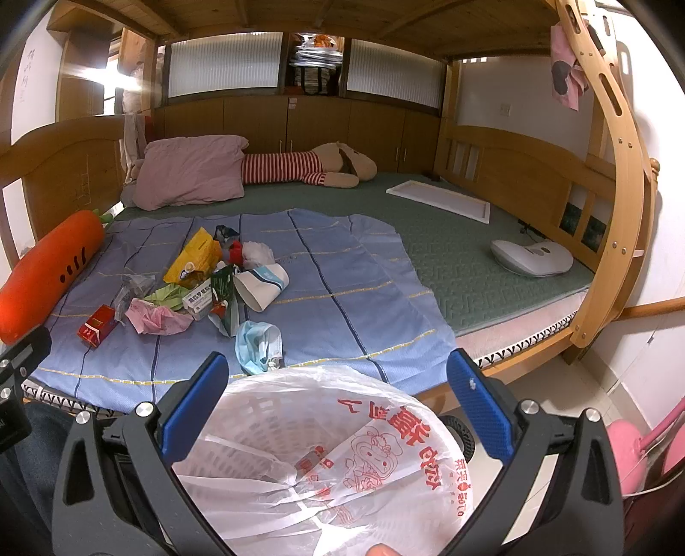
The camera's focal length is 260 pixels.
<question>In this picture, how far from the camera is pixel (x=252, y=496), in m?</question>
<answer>0.246 meters from the camera.</answer>
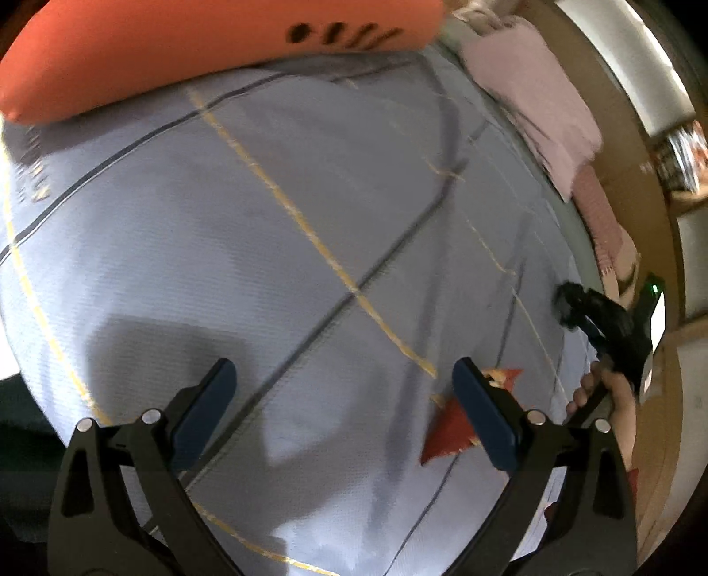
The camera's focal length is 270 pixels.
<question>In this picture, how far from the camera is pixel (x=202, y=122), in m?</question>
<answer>0.138 meters from the camera.</answer>
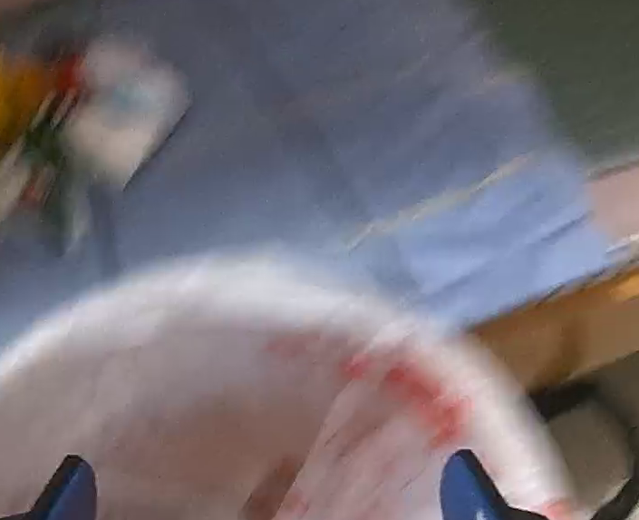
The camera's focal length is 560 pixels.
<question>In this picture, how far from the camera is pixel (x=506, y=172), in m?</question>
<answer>0.366 meters from the camera.</answer>
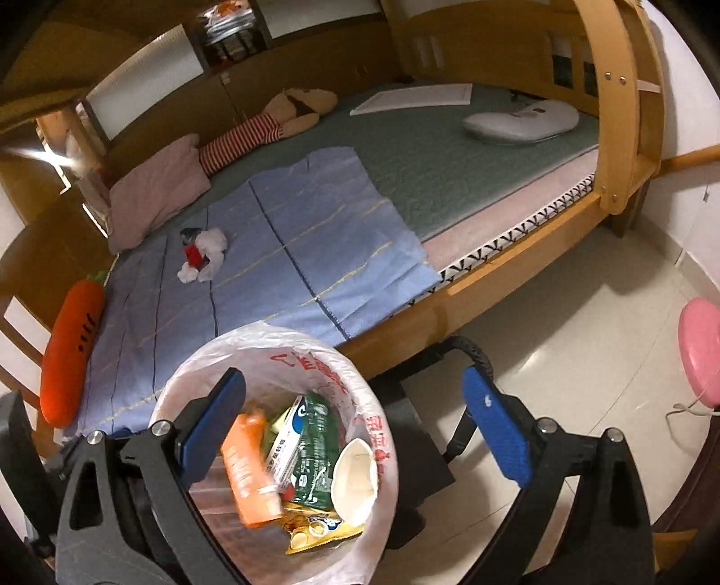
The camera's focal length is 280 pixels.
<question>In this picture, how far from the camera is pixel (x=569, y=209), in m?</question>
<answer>0.385 meters from the camera.</answer>
